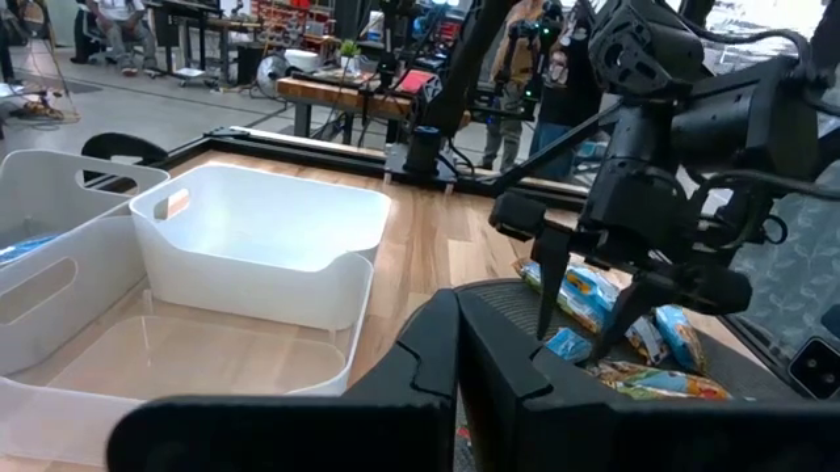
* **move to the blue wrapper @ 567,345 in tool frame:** 11 cm right / 15 cm down / 22 cm forward.
